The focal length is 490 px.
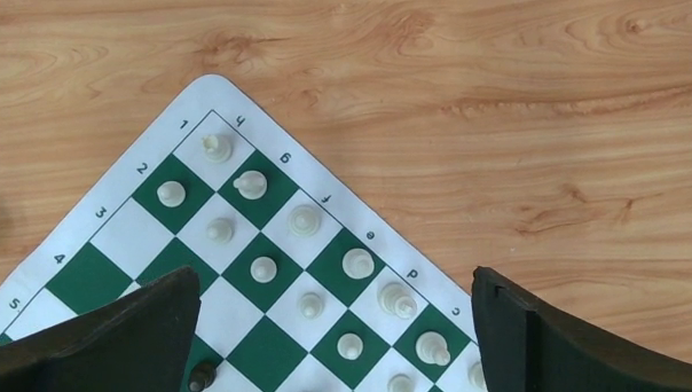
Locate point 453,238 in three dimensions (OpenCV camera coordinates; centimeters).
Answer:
(7.0, 2.8, 32.2)

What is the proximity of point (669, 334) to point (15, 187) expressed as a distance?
1.430 feet

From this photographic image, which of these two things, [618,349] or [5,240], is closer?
[618,349]

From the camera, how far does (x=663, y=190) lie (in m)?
0.334

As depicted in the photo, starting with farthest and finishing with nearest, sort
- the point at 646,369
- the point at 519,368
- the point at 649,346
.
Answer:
1. the point at 649,346
2. the point at 519,368
3. the point at 646,369

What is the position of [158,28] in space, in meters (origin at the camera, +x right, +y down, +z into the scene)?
(-0.119, -0.107, 0.320)

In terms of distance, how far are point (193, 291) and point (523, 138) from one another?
25.7 cm

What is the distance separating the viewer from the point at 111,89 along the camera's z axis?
315mm

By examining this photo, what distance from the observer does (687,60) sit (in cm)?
34.2

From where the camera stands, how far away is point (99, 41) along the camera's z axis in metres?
0.316

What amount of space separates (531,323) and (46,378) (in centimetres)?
8.7

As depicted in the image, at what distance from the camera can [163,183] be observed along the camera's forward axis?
0.311 metres

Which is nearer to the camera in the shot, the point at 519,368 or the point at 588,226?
the point at 519,368

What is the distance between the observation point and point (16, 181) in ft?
1.005

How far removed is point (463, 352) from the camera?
31.5 centimetres

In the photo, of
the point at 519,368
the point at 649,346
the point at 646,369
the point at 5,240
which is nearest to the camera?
the point at 646,369

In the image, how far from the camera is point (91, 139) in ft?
1.021

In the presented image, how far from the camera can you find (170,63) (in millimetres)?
318

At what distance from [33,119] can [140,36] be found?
0.084 metres

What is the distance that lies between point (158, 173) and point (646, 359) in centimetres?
28.9

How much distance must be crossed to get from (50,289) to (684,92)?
17.24 inches

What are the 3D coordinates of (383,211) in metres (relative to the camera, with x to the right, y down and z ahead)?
(0.024, 0.010, 0.320)

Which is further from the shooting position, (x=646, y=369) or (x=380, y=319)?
(x=380, y=319)
